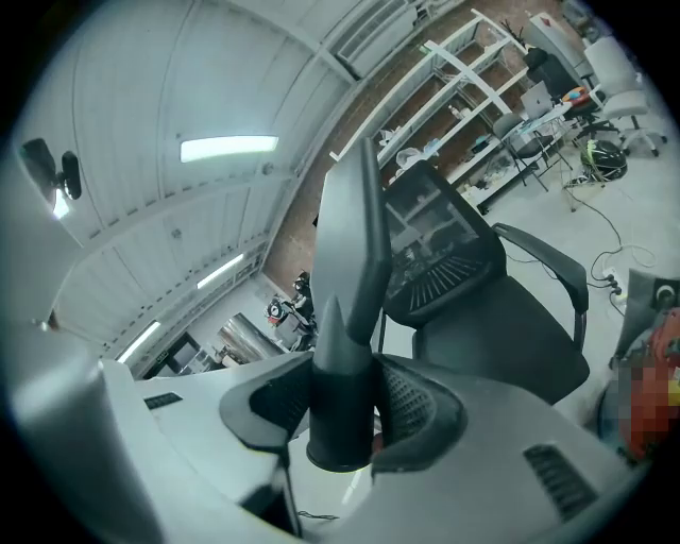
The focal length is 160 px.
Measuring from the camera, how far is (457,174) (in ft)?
5.198

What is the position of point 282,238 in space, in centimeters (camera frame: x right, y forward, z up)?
(-178.2, 440.1, 107.6)

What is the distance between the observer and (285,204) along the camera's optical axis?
366.9 cm

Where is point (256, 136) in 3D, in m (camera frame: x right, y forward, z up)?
(-1.028, 1.403, 1.643)

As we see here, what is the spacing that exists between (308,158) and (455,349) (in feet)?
12.109

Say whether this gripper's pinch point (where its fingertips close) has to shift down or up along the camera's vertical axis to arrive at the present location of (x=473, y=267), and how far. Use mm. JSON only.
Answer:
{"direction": "up", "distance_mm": 83}

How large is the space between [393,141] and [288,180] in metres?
2.570

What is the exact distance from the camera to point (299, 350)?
2025 millimetres

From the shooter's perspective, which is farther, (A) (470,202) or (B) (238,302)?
(B) (238,302)

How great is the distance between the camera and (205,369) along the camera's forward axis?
3327mm

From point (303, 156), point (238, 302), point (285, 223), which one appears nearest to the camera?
point (303, 156)

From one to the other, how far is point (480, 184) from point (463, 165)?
44.5cm

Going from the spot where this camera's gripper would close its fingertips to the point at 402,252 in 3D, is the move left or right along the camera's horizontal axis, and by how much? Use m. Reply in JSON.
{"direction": "right", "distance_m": 0.232}

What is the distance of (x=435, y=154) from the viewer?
1563mm

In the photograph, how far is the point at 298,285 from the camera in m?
2.774

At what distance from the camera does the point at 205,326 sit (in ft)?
12.691

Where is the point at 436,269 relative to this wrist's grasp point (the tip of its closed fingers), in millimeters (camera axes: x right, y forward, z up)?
(349, 444, 77)

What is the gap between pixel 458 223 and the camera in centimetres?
45.8

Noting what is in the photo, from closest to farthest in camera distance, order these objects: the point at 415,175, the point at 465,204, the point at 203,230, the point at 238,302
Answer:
the point at 465,204, the point at 415,175, the point at 203,230, the point at 238,302

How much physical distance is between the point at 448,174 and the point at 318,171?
2.424 meters

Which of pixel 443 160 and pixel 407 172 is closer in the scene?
pixel 407 172

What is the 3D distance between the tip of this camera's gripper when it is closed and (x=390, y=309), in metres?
0.578

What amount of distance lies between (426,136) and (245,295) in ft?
20.797

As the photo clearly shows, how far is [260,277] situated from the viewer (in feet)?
18.559

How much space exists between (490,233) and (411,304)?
380 mm

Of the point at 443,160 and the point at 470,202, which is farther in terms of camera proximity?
the point at 443,160

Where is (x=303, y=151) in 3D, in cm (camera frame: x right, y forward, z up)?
(-86.3, 286.5, 264.5)
